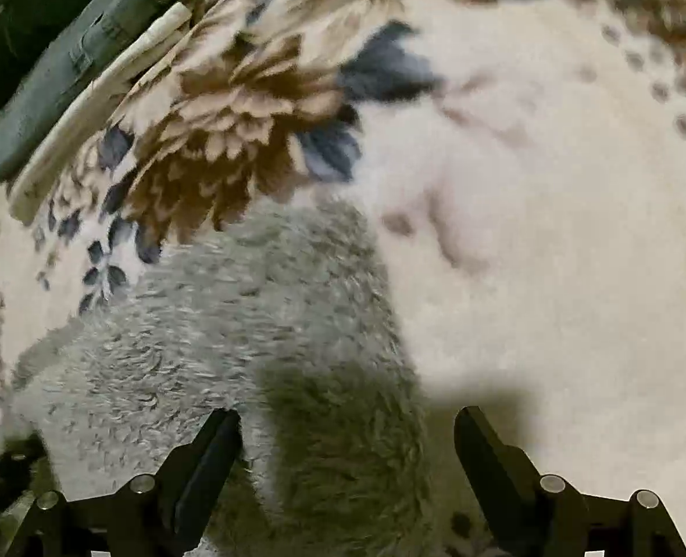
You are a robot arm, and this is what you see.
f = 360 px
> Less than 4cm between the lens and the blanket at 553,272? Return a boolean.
False
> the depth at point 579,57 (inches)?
About 4.2in
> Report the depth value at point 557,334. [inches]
About 3.6in
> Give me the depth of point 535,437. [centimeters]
About 8.9cm
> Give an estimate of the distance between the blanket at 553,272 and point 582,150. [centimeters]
About 4.8cm
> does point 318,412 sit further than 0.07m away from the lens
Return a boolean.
True
